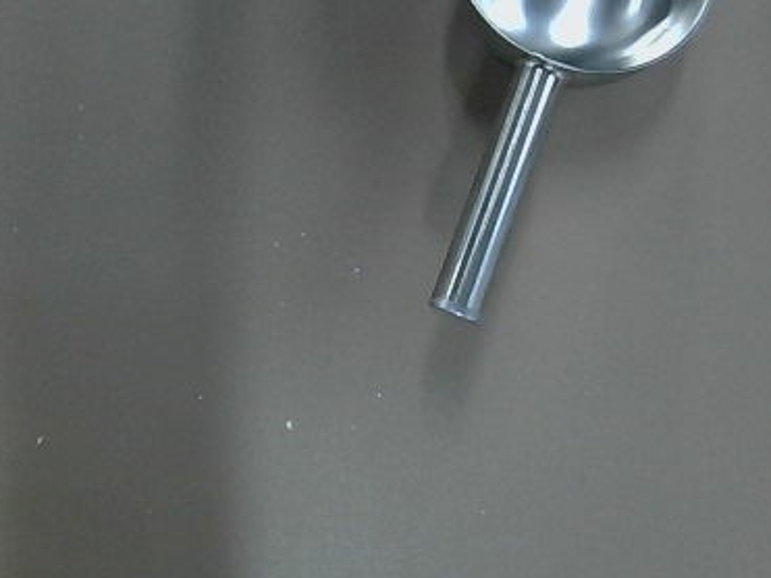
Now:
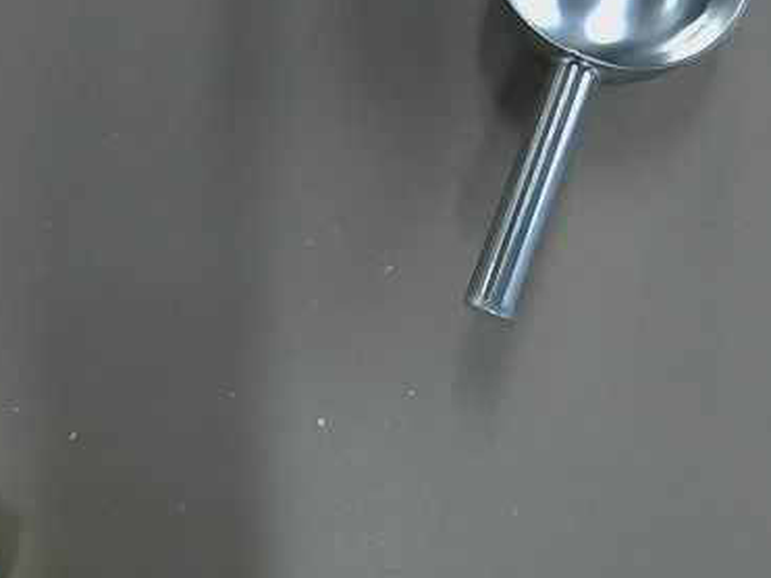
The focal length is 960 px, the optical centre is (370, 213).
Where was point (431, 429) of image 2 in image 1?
[399, 430]
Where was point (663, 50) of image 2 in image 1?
[627, 54]
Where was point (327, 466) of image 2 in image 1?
[295, 468]
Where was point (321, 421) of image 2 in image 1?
[288, 423]
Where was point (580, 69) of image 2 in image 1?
[545, 73]
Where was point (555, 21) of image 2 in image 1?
[521, 25]
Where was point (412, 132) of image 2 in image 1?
[379, 134]
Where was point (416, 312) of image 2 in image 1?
[384, 314]
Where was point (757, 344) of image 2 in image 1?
[721, 344]
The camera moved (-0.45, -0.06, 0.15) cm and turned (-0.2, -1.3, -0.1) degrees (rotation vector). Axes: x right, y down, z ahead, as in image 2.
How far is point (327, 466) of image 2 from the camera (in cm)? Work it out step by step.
In image 1: (295, 468)
Lens distortion: small
Without the rotation = (295, 468) rotated by (0.2, 1.3, 0.1) degrees = (316, 464)
Disparity in x = 316 - 327 = -11 px
Pixels from centre = 316 - 370 = -54 px
Depth = (focal length × move right - pixels from centre × move ahead) / disparity = (960 × (-0.45) - (-54) × 0.15) / (-11) = (-432 - (-8.1)) / (-11) = -423.9 / (-11) = 38.5 cm
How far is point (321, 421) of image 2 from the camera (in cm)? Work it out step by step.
In image 1: (288, 423)
Lens distortion: small
Without the rotation = (288, 423) rotated by (0.2, 1.3, 0.1) degrees = (310, 419)
Disparity in x = 310 - 321 = -11 px
Pixels from centre = 310 - 370 = -60 px
Depth = (focal length × move right - pixels from centre × move ahead) / disparity = (960 × (-0.45) - (-60) × 0.15) / (-11) = (-432 - (-9)) / (-11) = -423 / (-11) = 38.5 cm
